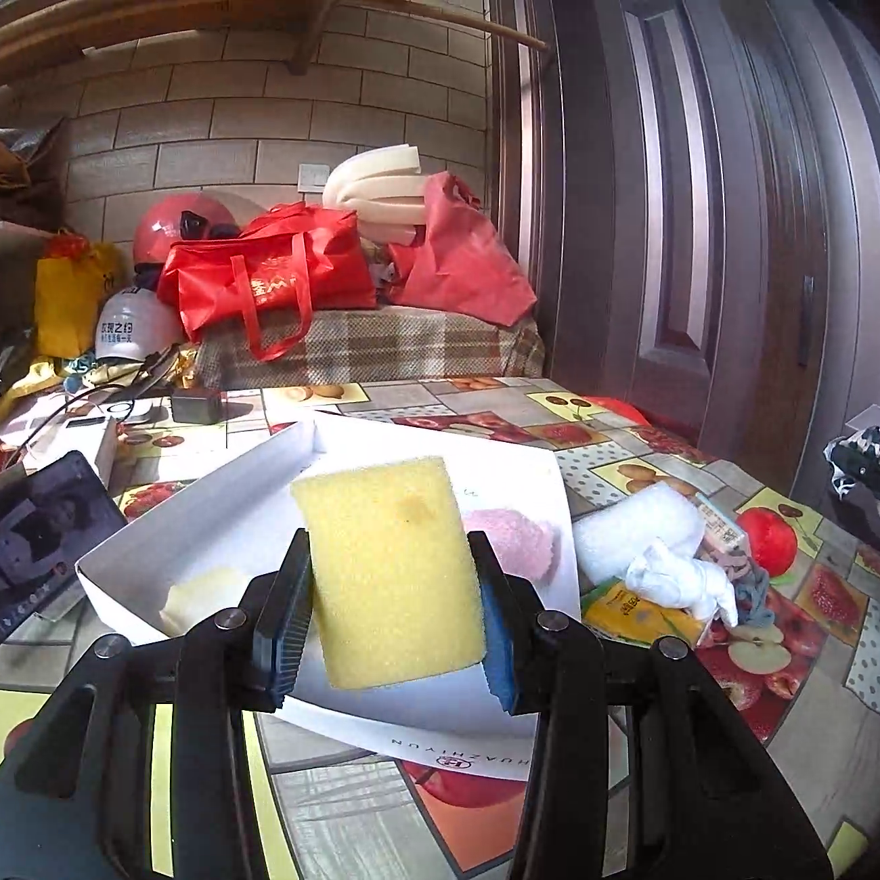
[request] Depth reading at the white box at pixel (233, 520)? Reply in plain English.
[reply] 0.306 metres from the camera.
[request] Edge to edge, how wide is the blocky yellow sponge at pixel (399, 612)? Reply in plain English.
[reply] Around 0.038 metres, I'd say.
